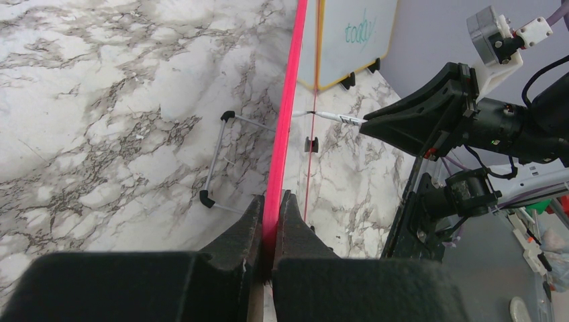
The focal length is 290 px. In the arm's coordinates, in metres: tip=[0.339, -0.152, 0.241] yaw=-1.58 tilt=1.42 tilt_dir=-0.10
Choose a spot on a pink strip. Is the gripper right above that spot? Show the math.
Pink strip: at (285, 114)
Going straight down, the gripper lands at: (171, 269)
Offset right in the image ~ -0.013 m, ignoring height (the point only appears right of the landing spot because of the viewpoint)
Offset up in the image ~ 0.028 m
Image right, in the arm's axes = (cos(yaw), sin(yaw)) = (cos(-1.58), sin(-1.58)) = (-0.009, -1.000)
Image up, in the arm's axes = (-sin(yaw), cos(yaw)) = (1.000, -0.009)
Move = offset right * image right + offset up * image up = -0.013 * (-0.009, -1.000) + 0.028 * (1.000, -0.009) = (0.028, 0.013) m
Target = tip + move = (0.339, -0.152) + (0.028, 0.013) = (0.367, -0.139) m
Length of the move = sqrt(0.028**2 + 0.013**2) = 0.031 m
Lined up (within 0.02 m)? 0.031 >= 0.02, so no
